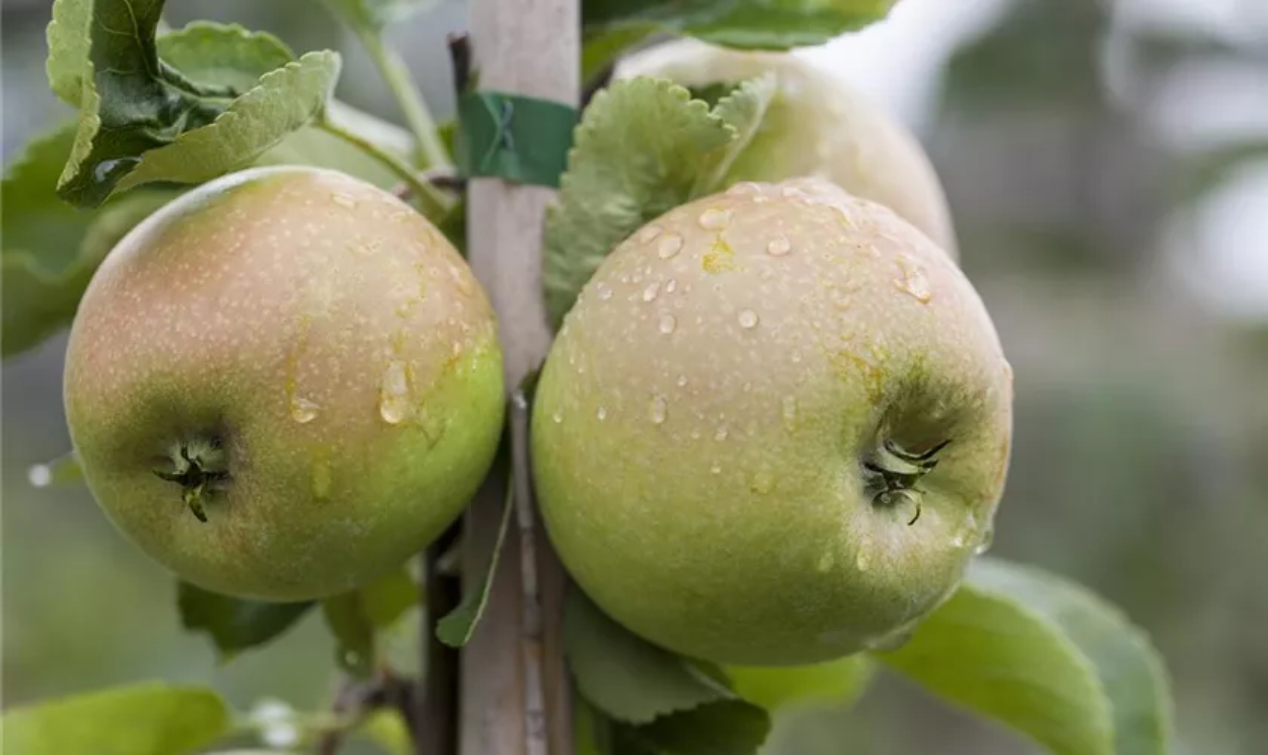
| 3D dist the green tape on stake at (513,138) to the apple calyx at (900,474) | 4 inches. |
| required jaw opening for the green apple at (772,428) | 3 inches. |
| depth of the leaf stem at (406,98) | 15 inches. |
